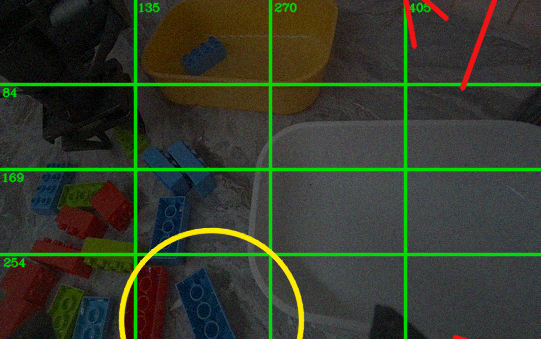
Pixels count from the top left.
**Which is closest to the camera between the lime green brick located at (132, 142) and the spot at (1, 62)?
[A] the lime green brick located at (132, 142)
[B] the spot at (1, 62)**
[B] the spot at (1, 62)

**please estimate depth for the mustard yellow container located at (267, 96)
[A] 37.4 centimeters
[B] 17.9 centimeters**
[A] 37.4 centimeters

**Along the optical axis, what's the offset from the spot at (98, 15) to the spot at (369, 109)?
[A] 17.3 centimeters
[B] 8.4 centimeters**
[A] 17.3 centimeters

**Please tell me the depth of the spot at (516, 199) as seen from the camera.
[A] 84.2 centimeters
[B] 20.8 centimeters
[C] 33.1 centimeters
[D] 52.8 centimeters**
[C] 33.1 centimeters

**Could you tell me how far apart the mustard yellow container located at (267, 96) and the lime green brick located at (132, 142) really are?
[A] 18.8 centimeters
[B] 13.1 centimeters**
[A] 18.8 centimeters

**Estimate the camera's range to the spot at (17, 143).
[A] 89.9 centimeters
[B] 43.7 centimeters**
[B] 43.7 centimeters

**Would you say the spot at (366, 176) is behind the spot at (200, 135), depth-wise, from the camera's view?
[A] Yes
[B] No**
[B] No

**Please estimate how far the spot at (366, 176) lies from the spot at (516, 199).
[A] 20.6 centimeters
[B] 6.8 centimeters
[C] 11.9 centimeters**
[C] 11.9 centimeters

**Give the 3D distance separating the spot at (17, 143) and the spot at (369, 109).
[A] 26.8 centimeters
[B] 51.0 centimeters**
[B] 51.0 centimeters

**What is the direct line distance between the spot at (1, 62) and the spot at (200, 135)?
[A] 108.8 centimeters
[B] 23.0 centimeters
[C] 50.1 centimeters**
[B] 23.0 centimeters

